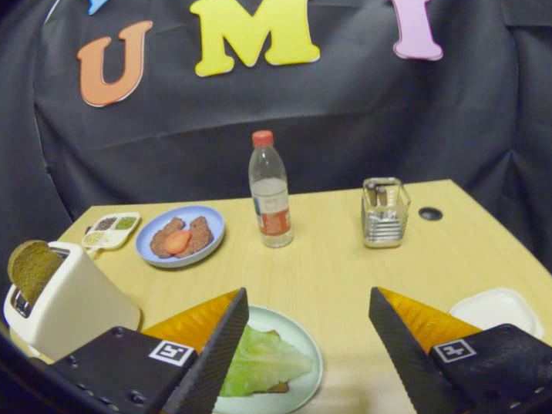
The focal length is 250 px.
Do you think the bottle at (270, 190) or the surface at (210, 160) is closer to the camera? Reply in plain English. Checking the bottle at (270, 190) against the surface at (210, 160), the one with less depth is the bottle at (270, 190).
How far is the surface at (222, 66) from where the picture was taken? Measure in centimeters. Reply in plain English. In camera coordinates, the surface at (222, 66) has a depth of 59.3 cm.
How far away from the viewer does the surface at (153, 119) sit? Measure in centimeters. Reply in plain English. The z-distance from the camera to the surface at (153, 119) is 66.7 cm.
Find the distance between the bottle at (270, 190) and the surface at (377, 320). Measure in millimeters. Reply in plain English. Going straight from the bottle at (270, 190) to the surface at (377, 320) covers 307 mm.
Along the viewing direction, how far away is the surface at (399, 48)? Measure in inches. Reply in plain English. The surface at (399, 48) lies at roughly 19.6 in from the camera.
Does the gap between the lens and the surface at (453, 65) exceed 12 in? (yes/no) Yes.
